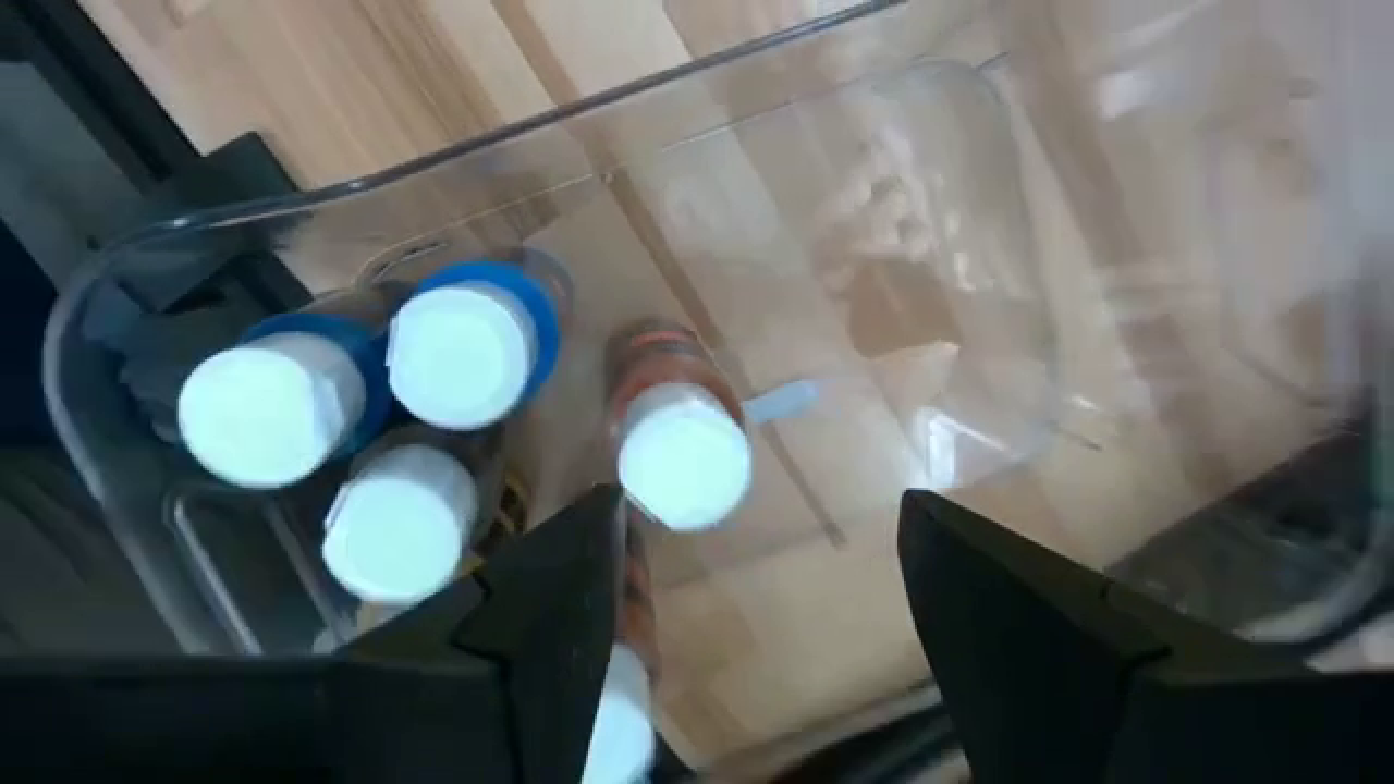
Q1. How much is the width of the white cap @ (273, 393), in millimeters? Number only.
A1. 32

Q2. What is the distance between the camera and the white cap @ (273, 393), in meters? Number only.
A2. 0.129

